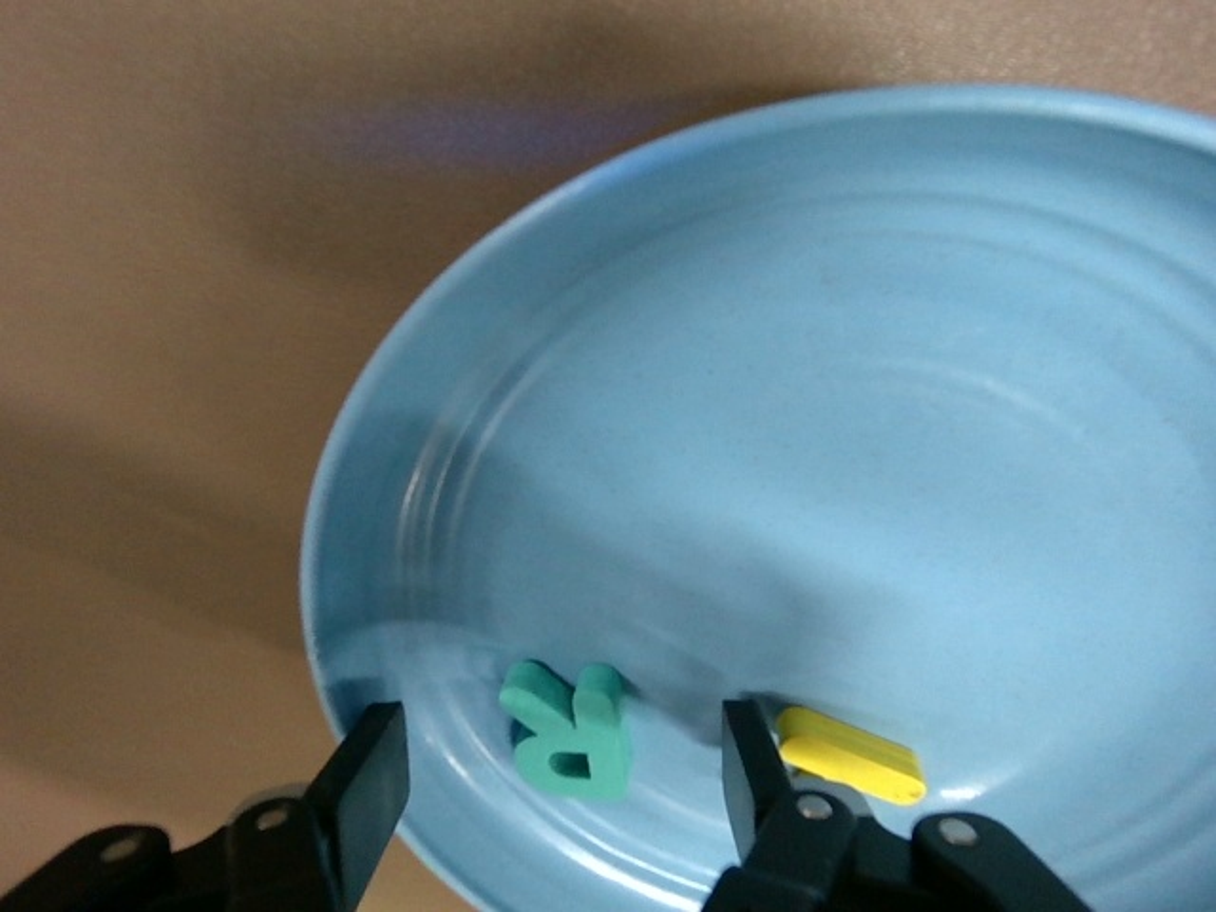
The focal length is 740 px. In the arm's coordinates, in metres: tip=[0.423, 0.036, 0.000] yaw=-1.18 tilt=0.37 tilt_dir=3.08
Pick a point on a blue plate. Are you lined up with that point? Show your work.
Blue plate: at (912, 380)
Spot straight below the gripper: (563, 726)
Gap right in the image: about 0.061 m
Gap up in the image: about 0.084 m
Image right, in the arm's axes = (cos(yaw), sin(yaw)) = (cos(-1.18), sin(-1.18)) = (0.381, -0.925)
Image up, in the arm's axes = (-sin(yaw), cos(yaw)) = (0.925, 0.381)
Move = gap right * image right + gap up * image up = 0.061 * (0.381, -0.925) + 0.084 * (0.925, 0.381) = (0.101, -0.024) m
New position = tip + move = (0.423, 0.036) + (0.101, -0.024) = (0.524, 0.012) m
Length of the move = sqrt(0.101^2 + (-0.024)^2) = 0.104 m
Lined up (within 0.02 m)? 0.104 >= 0.02, so no
